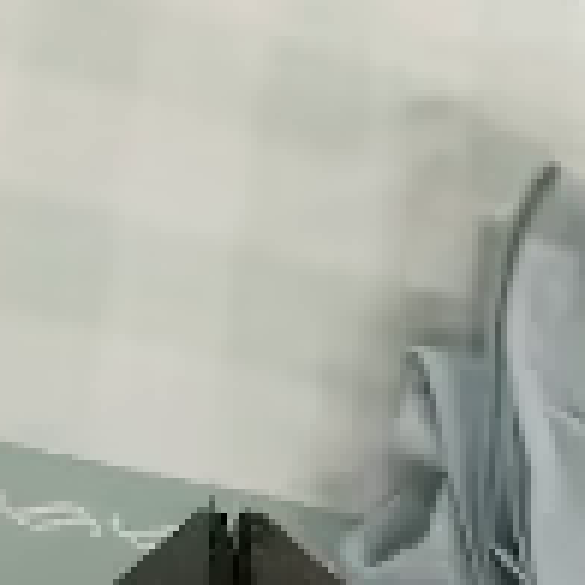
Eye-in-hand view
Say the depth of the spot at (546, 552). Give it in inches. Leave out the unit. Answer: 17.2
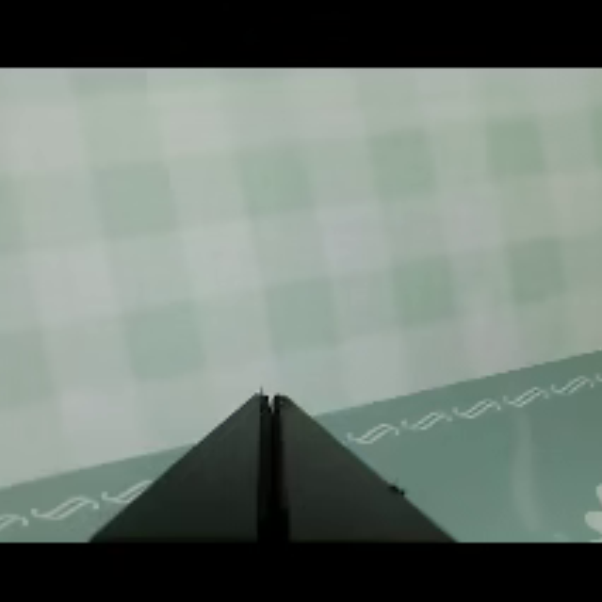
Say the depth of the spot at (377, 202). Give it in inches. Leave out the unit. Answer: 15.8
